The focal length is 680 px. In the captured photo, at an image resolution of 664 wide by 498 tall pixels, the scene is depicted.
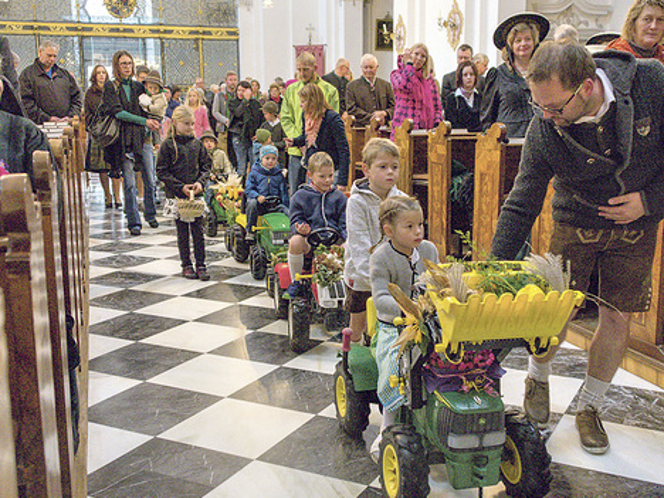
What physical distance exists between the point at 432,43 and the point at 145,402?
897 cm

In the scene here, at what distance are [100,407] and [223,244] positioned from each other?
13.1 ft

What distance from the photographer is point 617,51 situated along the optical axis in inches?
93.8

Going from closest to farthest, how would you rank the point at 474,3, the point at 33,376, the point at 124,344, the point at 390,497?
the point at 33,376 → the point at 390,497 → the point at 124,344 → the point at 474,3

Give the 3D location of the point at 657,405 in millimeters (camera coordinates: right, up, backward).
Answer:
(1369, -657, -2930)

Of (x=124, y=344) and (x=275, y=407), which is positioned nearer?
(x=275, y=407)

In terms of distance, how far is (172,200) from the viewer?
5.32m

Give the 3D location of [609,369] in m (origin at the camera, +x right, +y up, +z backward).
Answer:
(1.04, -0.45, -2.59)

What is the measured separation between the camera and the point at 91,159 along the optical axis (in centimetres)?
741

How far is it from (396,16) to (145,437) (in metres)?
10.5

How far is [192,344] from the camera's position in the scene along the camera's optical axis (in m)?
3.77

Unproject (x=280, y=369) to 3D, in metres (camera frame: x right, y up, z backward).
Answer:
(-0.26, -0.60, -3.37)

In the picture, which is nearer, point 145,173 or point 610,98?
point 610,98

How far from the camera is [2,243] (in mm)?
1332

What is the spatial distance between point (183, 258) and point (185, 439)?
286 cm

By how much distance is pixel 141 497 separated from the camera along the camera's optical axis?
2197mm

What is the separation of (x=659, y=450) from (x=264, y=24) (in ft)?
55.6

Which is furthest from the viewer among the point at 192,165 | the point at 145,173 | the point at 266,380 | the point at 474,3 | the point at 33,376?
the point at 474,3

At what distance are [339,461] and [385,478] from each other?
0.33 m

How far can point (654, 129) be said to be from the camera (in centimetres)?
237

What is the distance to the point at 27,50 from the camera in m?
17.6

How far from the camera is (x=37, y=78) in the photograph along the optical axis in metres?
6.85

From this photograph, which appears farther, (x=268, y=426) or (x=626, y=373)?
(x=626, y=373)
